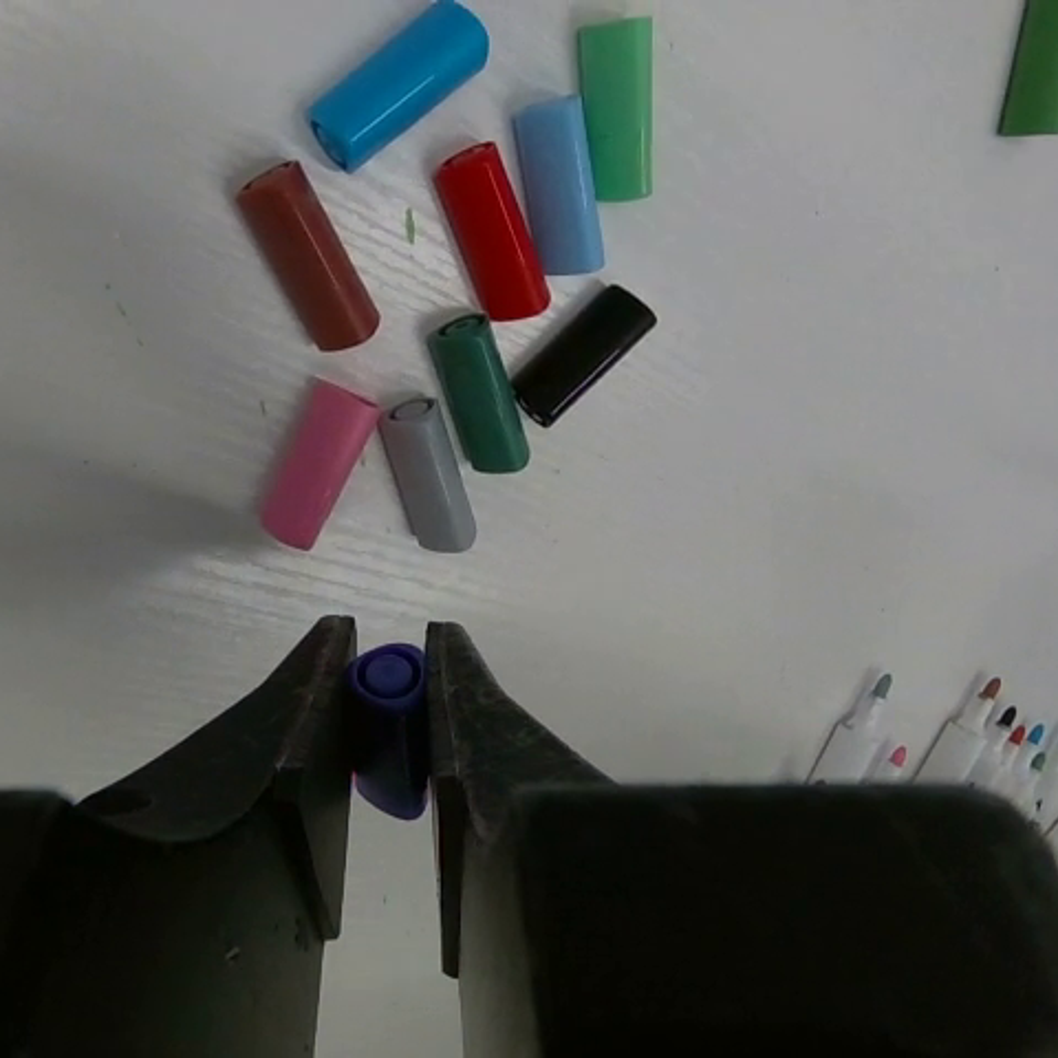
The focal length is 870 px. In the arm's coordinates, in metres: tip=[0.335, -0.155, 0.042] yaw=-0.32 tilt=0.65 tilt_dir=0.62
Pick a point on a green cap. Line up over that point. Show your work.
Green cap: pixel (618, 49)
Where the gripper would land: (335, 572)
Error right in the picture ≈ 0.051 m
Error up in the picture ≈ 0.094 m
Picture right, in the arm's axes = (cos(yaw), sin(yaw)) = (cos(-0.32), sin(-0.32)) = (0.949, -0.315)
Picture up, in the arm's axes = (-sin(yaw), cos(yaw)) = (0.315, 0.949)
Move = error right * picture right + error up * picture up = 0.051 * (0.949, -0.315) + 0.094 * (0.315, 0.949) = (0.078, 0.073) m
Goal = tip + move = (0.335, -0.155) + (0.078, 0.073) = (0.413, -0.082) m
Distance to move = sqrt(0.078^2 + 0.073^2) = 0.107 m
Lined up already (within 0.02 m)? 0.107 >= 0.02, so no
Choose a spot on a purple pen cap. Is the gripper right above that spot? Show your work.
Purple pen cap: pixel (386, 704)
Where the gripper would land: (335, 572)
Error right in the picture ≈ -0.012 m (measured parallel to the ground, though from here the point appears right of the landing spot)
Error up in the picture ≈ 0.005 m (measured parallel to the ground, though from here the point appears below the landing spot)
Picture right, in the arm's axes = (cos(yaw), sin(yaw)) = (cos(-0.32), sin(-0.32)) = (0.949, -0.315)
Picture up, in the arm's axes = (-sin(yaw), cos(yaw)) = (0.315, 0.949)
Move = error right * picture right + error up * picture up = -0.012 * (0.949, -0.315) + 0.005 * (0.315, 0.949) = (-0.010, 0.009) m
Goal = tip + move = (0.335, -0.155) + (-0.010, 0.009) = (0.325, -0.146) m
Distance to move = sqrt((-0.010)^2 + 0.009^2) = 0.013 m
Lined up (within 0.02 m)? 0.013 < 0.02, so yes
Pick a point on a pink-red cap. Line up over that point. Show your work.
Pink-red cap: pixel (338, 419)
Where the gripper would land: (335, 572)
Error right in the picture ≈ 0.000 m
Error up in the picture ≈ 0.033 m
Picture right, in the arm's axes = (cos(yaw), sin(yaw)) = (cos(-0.32), sin(-0.32)) = (0.949, -0.315)
Picture up, in the arm's axes = (-sin(yaw), cos(yaw)) = (0.315, 0.949)
Move = error right * picture right + error up * picture up = 0.000 * (0.949, -0.315) + 0.033 * (0.315, 0.949) = (0.010, 0.031) m
Goal = tip + move = (0.335, -0.155) + (0.010, 0.031) = (0.345, -0.124) m
Distance to move = sqrt(0.010^2 + 0.031^2) = 0.033 m
Lined up already (within 0.02 m)? 0.033 >= 0.02, so no
